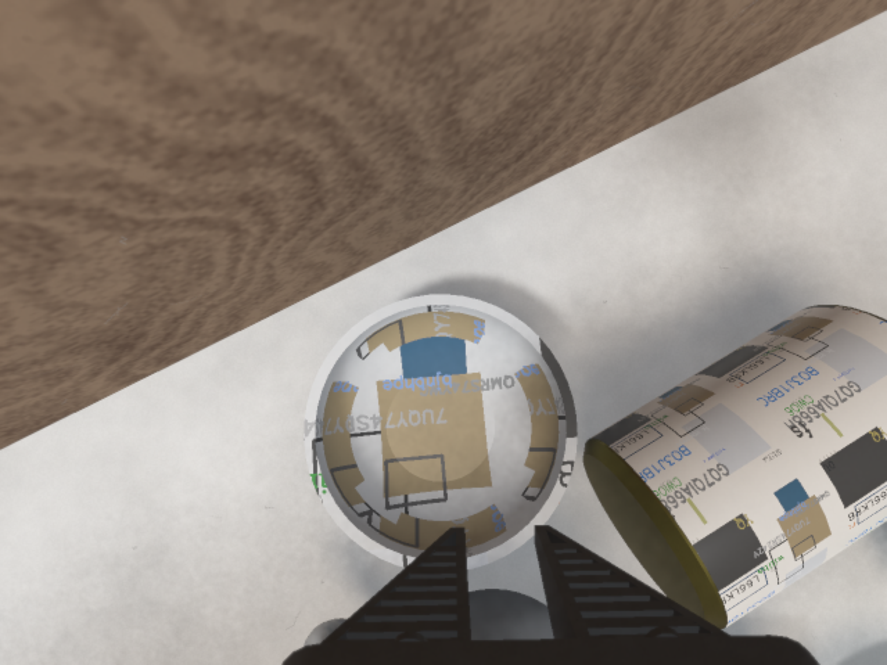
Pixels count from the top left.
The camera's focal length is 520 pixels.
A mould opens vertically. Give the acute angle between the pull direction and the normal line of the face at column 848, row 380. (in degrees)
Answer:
27
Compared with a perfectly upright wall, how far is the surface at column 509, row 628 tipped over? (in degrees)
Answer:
2
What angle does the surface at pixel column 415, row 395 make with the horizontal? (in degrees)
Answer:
0
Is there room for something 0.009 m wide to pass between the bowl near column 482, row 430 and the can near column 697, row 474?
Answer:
no
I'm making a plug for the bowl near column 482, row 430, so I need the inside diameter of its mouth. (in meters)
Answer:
0.096
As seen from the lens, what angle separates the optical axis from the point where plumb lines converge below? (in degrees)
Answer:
9
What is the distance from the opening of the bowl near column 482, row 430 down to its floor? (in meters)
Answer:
0.033
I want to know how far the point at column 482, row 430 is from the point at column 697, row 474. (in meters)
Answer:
0.092
